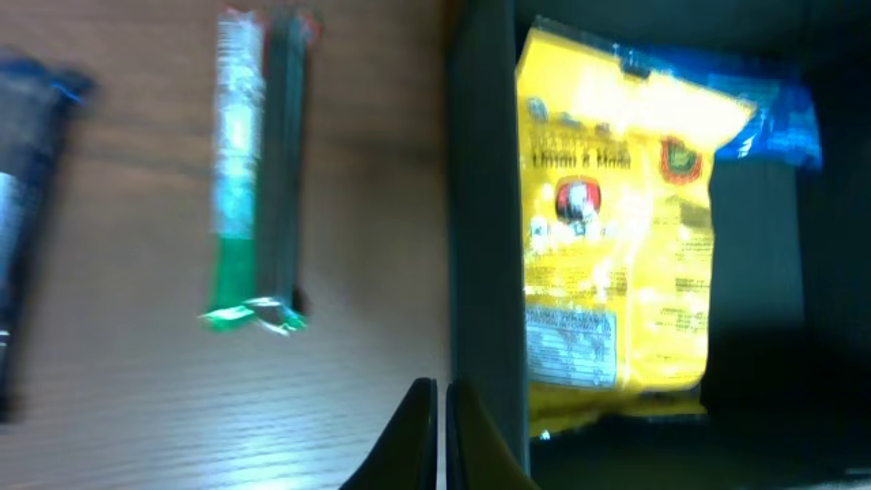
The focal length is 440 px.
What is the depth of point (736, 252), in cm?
23.2
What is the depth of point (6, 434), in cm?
17.3
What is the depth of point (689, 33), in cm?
21.9
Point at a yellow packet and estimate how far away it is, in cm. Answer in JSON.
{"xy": [623, 131], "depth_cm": 20.3}
